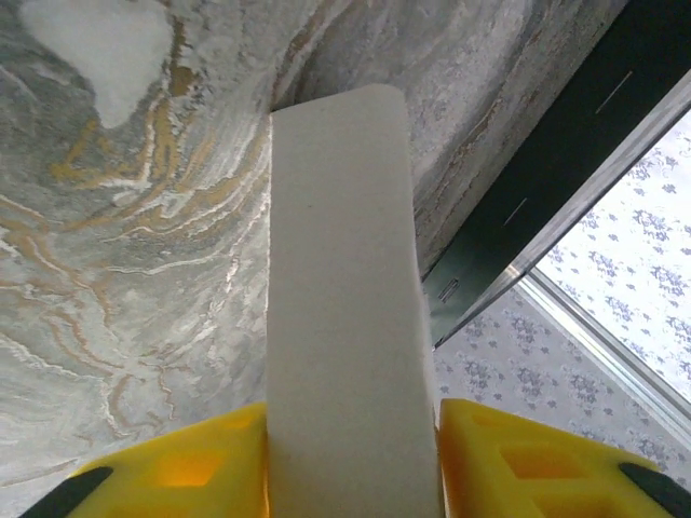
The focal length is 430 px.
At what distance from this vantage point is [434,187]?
0.199 meters

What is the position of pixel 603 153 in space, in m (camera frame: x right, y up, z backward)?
(0.130, 0.054, -0.216)

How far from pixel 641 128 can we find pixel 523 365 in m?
0.561

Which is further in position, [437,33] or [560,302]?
[560,302]

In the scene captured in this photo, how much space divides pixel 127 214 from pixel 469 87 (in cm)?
11.9

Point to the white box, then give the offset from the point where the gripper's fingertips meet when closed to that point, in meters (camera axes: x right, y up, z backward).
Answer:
(346,302), offset (-0.002, 0.027, 0.013)

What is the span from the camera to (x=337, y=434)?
74 mm

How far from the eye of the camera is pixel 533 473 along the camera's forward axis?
68 mm

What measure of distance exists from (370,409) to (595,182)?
0.248 meters

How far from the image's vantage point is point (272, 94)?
0.296 ft

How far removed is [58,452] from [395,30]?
0.167m

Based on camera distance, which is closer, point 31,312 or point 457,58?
point 31,312

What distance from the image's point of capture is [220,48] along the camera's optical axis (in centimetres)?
7.4

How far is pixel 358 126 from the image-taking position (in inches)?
3.47

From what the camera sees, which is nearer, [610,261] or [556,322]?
[610,261]

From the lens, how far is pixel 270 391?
0.256 ft

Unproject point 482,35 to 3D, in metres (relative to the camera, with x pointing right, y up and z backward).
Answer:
(0.040, 0.069, -0.129)

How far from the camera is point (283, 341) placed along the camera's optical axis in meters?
0.080
